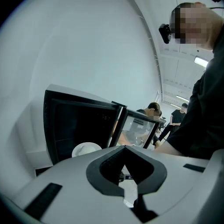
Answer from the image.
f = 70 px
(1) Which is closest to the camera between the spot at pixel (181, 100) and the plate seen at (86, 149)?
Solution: The plate seen at (86, 149), it seems.
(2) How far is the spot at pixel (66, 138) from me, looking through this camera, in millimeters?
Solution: Roughly 537 millimeters from the viewpoint.
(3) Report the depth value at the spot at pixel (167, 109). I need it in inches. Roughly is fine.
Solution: 158 inches from the camera.
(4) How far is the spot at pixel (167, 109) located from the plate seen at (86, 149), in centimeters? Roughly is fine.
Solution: Around 571 centimeters, point to point.
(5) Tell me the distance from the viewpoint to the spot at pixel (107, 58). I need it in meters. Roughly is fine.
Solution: Maybe 0.77 meters.
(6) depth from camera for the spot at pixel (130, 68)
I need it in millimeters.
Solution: Around 1105 millimeters.
